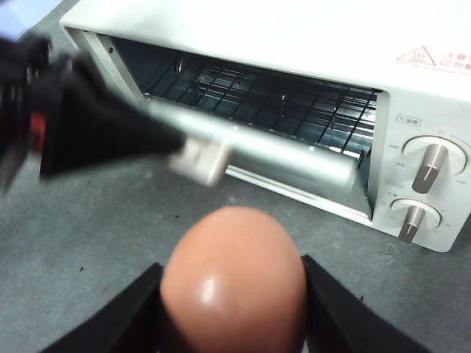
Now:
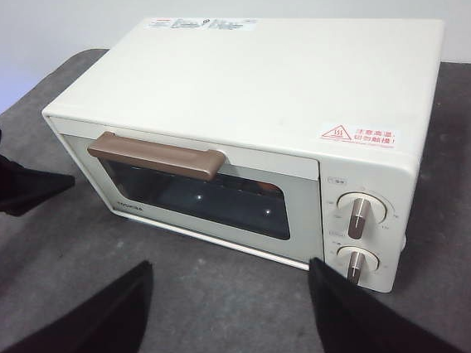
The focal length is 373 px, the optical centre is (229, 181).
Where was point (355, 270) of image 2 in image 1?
[411, 227]
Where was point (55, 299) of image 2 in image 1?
[83, 226]
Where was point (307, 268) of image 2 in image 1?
[351, 217]
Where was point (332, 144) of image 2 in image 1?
[408, 71]
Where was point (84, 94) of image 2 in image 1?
[107, 0]
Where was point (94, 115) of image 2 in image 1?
[116, 26]
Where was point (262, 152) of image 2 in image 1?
[314, 78]
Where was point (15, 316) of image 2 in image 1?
[43, 240]
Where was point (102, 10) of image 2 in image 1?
out of view
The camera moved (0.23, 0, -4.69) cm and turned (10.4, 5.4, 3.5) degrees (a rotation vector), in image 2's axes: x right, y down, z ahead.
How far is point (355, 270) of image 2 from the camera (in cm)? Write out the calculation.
In image 1: (411, 227)
Lens distortion: small
With the camera's turn undone = (411, 227) rotated by (-10.4, -5.4, -3.5) degrees = (379, 284)
Shift in x = 379 - 355 = 24 px
Pixels from centre = 379 - 229 = 150 px
Depth = (focal length × move right - pixels from centre × move ahead) / shift = (373 × 0.23 - 150 × (-4.69)) / 24 = (85.79 - (-703.5)) / 24 = 789.29 / 24 = 32.9 cm
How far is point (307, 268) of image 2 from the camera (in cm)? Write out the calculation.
In image 1: (351, 217)
Lens distortion: small
With the camera's turn undone = (351, 217) rotated by (-10.4, -5.4, -3.5) degrees = (320, 279)
Shift in x = 320 - 307 = 13 px
Pixels from centre = 320 - 229 = 91 px
Depth = (focal length × move right - pixels from centre × move ahead) / shift = (373 × 0.23 - 91 × (-4.69)) / 13 = (85.79 - (-426.79)) / 13 = 512.58 / 13 = 39.4 cm
